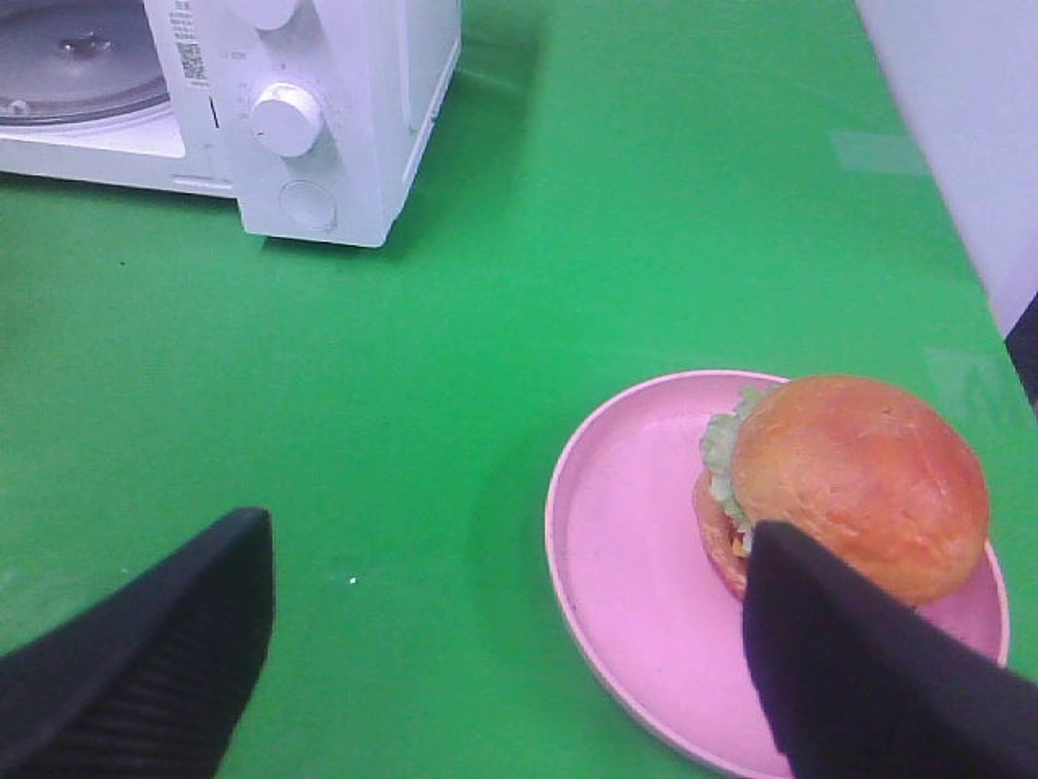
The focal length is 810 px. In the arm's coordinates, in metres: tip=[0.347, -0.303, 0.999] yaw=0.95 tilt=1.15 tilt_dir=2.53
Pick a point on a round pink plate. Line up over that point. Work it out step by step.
Round pink plate: pixel (625, 554)
Going straight down, the gripper lands: below the picture
Gap right in the picture ≈ 0.053 m
Gap up in the picture ≈ 0.142 m
Picture right, in the arm's axes = (cos(yaw), sin(yaw)) = (cos(0.95), sin(0.95)) = (0.582, 0.813)
Picture up, in the arm's axes = (-sin(yaw), cos(yaw)) = (-0.813, 0.582)
Move = gap right × picture right + gap up × picture up = 0.053 × (0.582, 0.813) + 0.142 × (-0.813, 0.582) = (-0.085, 0.126) m
New position = tip + move = (0.347, -0.303) + (-0.085, 0.126) = (0.262, -0.177) m
Distance to move = √((-0.085)² + 0.126²) = 0.152 m
Already lined up (within 0.02 m)? 0.152 ≥ 0.02, so no
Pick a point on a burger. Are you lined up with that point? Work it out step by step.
Burger: pixel (852, 489)
Going straight down, the gripper lands: below the picture
Gap right in the picture ≈ 0.129 m
Gap up in the picture ≈ 0.121 m
Picture right, in the arm's axes = (cos(yaw), sin(yaw)) = (cos(0.95), sin(0.95)) = (0.582, 0.813)
Picture up, in the arm's axes = (-sin(yaw), cos(yaw)) = (-0.813, 0.582)
Move = gap right × picture right + gap up × picture up = 0.129 × (0.582, 0.813) + 0.121 × (-0.813, 0.582) = (-0.023, 0.175) m
New position = tip + move = (0.347, -0.303) + (-0.023, 0.175) = (0.324, -0.128) m
Distance to move = √((-0.023)² + 0.175²) = 0.177 m
Lined up (within 0.02 m)? 0.177 ≥ 0.02, so no
